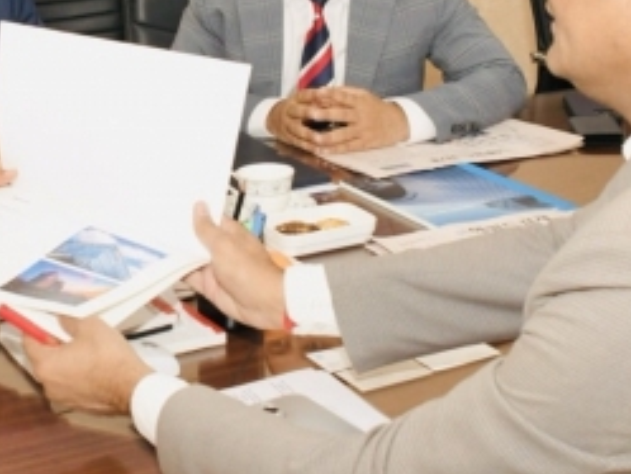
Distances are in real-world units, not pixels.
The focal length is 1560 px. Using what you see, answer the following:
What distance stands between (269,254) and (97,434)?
423mm

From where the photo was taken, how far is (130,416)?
162 centimetres

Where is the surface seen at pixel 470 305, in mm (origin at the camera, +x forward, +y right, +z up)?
(1775, 173, -77)

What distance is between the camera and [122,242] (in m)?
1.88

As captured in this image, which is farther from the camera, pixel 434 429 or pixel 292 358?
pixel 292 358

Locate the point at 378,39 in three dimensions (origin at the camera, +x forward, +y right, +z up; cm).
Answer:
(301, 12, 38)

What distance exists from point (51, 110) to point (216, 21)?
1105 mm

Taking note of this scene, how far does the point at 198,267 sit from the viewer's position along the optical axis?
1.84 meters

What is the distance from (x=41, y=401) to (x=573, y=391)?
691 millimetres

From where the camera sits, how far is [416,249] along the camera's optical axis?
6.40ft

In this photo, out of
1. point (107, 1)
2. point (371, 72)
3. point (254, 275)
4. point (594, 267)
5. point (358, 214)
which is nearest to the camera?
point (594, 267)

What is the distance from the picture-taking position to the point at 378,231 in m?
2.21

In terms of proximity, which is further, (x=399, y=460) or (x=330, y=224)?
(x=330, y=224)

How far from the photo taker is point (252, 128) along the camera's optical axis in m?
2.80

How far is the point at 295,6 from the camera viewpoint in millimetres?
3050

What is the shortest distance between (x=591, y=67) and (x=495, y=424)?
15.0 inches

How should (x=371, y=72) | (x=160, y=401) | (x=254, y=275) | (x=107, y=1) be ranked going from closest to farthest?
(x=160, y=401)
(x=254, y=275)
(x=371, y=72)
(x=107, y=1)

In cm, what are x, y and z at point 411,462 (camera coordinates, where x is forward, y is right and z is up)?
(128, 8, -18)

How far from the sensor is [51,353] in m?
1.64

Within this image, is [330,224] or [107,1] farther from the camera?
[107,1]

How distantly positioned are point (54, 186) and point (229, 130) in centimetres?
28

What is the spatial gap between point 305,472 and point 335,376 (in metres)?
0.40

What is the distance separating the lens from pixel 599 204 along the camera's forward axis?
140 cm
